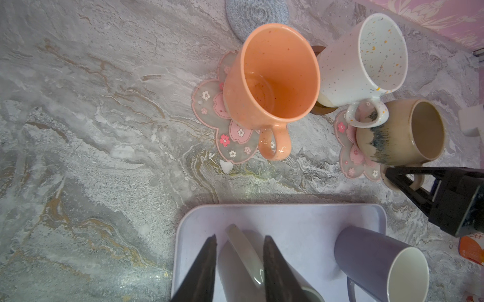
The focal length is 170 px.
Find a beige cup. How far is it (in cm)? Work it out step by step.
Location: (401, 133)
Endpoints: (391, 101), (408, 166)
Apparent size = √((408 − 391)² + (166 − 101)²) = 67 px
Actual size ≈ 9.7 cm
Depth = focal length × actual size ÷ apparent size = 170 × 9.7 ÷ 67 = 24.6 cm
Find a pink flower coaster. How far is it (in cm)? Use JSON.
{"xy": [351, 154], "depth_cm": 31.8}
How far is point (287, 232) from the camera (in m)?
0.270
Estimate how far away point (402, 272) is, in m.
0.261
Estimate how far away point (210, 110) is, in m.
0.237
